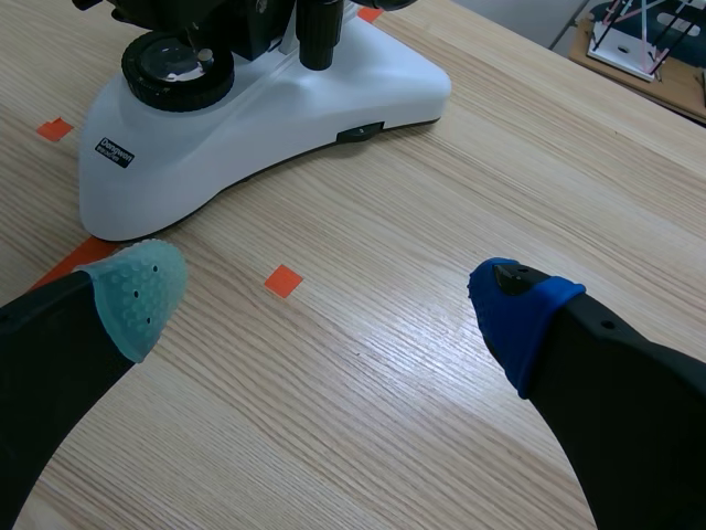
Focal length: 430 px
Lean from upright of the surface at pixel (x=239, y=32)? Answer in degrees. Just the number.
15
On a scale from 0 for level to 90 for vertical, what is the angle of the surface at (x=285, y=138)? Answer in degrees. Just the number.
87
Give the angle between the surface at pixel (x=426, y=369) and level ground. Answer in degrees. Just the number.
0
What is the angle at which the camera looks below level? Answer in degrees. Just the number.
62
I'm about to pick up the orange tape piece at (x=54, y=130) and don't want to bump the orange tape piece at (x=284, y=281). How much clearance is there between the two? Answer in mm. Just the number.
196
